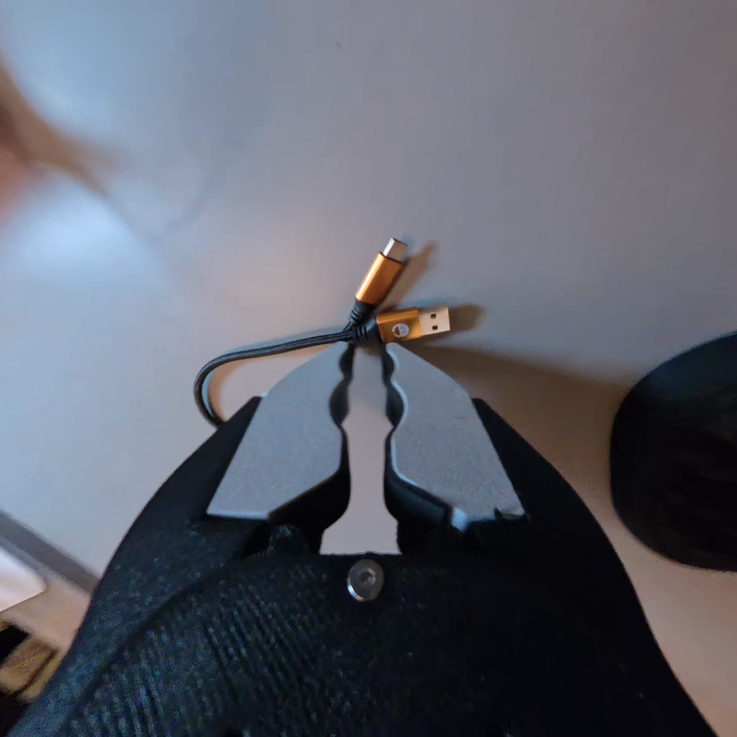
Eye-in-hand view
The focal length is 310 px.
Input: farther from camera: the spot at (242, 329) or the grey bench at (518, 159)?
Output: the spot at (242, 329)
Input: Order the slimmer small plug at (379, 275) and the spot at (142, 413) by distance to the camera: which is closest?
Output: the slimmer small plug at (379, 275)
Input: What's nearer the camera in this picture, the spot at (319, 212) or the spot at (192, 476)?
Output: the spot at (192, 476)
Input: Along the camera's depth axis, how much farther is the spot at (192, 415) than the spot at (423, 460)?
Output: approximately 107 mm
